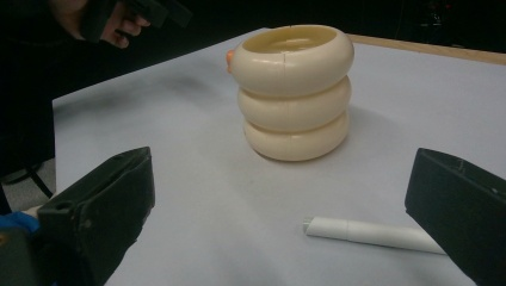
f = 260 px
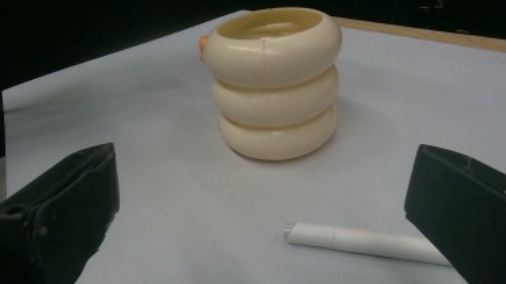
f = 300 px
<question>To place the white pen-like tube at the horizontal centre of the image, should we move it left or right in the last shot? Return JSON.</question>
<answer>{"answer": "left"}</answer>
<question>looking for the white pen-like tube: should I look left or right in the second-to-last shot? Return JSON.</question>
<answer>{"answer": "right"}</answer>
